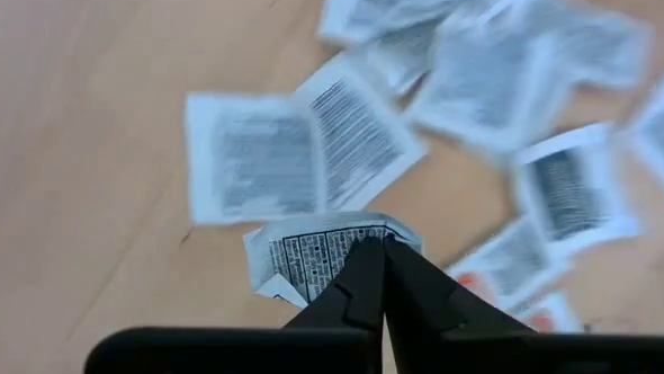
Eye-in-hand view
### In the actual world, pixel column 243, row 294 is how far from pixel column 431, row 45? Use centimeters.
The distance from pixel column 243, row 294 to pixel column 431, row 45 is 11.6 centimeters.

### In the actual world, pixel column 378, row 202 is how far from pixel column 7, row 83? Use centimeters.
The distance from pixel column 378, row 202 to pixel column 7, row 83 is 13.4 centimeters.

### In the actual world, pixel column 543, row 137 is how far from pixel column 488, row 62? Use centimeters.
The distance from pixel column 543, row 137 to pixel column 488, row 62 is 3.6 centimeters.

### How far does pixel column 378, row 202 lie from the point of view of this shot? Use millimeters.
Pixel column 378, row 202 has a depth from the camera of 136 millimeters.

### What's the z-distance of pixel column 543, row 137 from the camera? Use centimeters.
From the lens, pixel column 543, row 137 is about 13.8 centimeters away.

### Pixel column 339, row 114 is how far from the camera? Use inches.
Pixel column 339, row 114 appears at a camera distance of 5.3 inches.

